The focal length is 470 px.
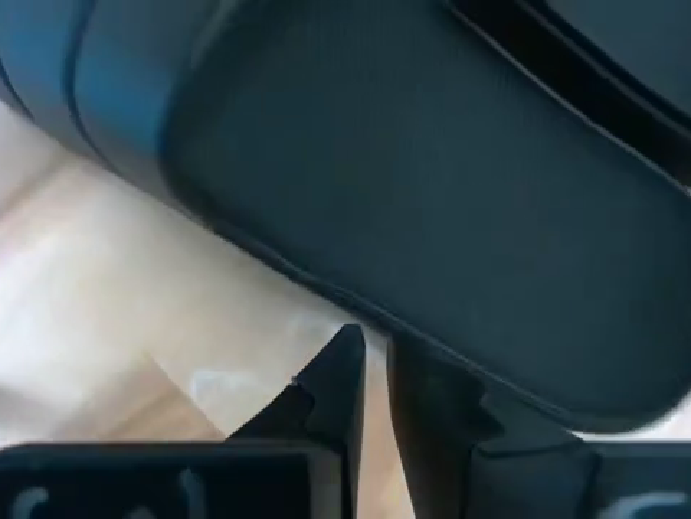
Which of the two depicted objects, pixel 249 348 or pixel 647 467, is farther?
pixel 249 348

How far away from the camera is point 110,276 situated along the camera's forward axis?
0.443 ft

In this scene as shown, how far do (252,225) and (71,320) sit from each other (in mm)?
64

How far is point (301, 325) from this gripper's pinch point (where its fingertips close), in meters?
0.038

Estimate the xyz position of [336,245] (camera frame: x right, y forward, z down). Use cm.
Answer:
(-0.2, 11.8, -0.3)

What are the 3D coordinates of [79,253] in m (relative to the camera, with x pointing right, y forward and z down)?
(-0.079, 0.135, -0.002)

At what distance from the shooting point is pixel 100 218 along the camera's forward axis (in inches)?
5.45

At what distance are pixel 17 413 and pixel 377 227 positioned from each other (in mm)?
110

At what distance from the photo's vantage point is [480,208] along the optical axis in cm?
12.9

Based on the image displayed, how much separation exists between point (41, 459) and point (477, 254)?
110mm

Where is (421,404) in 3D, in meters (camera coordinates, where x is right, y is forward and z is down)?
(0.012, 0.075, 0.023)

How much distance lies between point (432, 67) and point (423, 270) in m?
0.059

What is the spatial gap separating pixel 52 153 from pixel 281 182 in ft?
0.261

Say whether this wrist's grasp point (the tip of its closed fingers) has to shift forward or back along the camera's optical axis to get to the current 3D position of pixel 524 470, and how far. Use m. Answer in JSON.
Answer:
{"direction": "back", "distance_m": 0.065}

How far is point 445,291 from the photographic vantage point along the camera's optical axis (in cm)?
12.2

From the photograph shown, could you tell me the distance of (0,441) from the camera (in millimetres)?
121

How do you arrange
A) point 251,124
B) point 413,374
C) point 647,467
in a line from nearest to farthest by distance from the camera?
1. point 647,467
2. point 413,374
3. point 251,124

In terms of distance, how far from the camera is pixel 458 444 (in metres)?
0.061

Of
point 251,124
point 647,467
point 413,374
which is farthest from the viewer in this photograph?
point 251,124

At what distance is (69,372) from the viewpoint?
0.128m

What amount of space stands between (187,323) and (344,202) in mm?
59

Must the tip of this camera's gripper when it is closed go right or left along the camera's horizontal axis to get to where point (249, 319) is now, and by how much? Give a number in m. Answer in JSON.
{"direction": "left", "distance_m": 0.036}

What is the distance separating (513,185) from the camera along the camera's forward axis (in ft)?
0.441

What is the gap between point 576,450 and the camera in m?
0.037

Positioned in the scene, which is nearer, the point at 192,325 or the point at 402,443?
the point at 402,443

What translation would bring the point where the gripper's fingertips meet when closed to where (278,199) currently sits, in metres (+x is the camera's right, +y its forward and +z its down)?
(-0.024, 0.007, -0.035)

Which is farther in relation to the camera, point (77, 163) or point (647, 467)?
point (77, 163)
